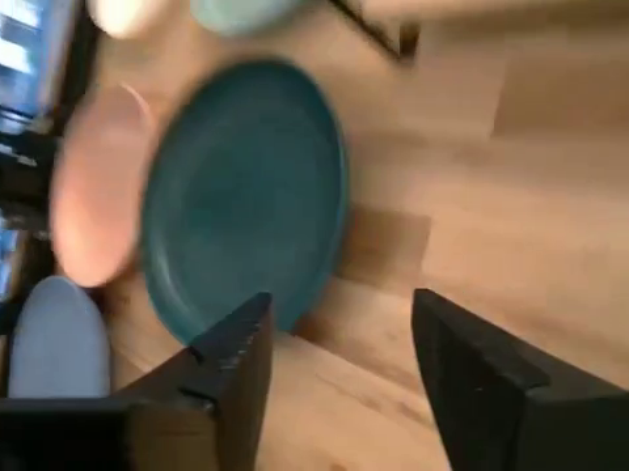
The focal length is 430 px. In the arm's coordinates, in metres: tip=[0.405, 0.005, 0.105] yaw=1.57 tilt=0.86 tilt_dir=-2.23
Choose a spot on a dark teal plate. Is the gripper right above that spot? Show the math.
Dark teal plate: at (249, 183)
Spot straight below the gripper: (501, 300)
Gap right in the picture ≈ -0.164 m
Gap up in the picture ≈ 0.079 m
Picture right, in the arm's axes = (cos(yaw), sin(yaw)) = (cos(1.57), sin(1.57)) = (0.001, 1.000)
Picture up, in the arm's axes = (-sin(yaw), cos(yaw)) = (-1.000, 0.001)
Move = gap right × picture right + gap up × picture up = -0.164 × (0.001, 1.000) + 0.079 × (-1.000, 0.001) = (-0.079, -0.164) m
New position = tip + move = (0.405, 0.005) + (-0.079, -0.164) = (0.326, -0.159) m
Distance to move = √((-0.079)² + (-0.164)²) = 0.182 m
Lined up (within 0.02 m)? 0.182 ≥ 0.02, so no
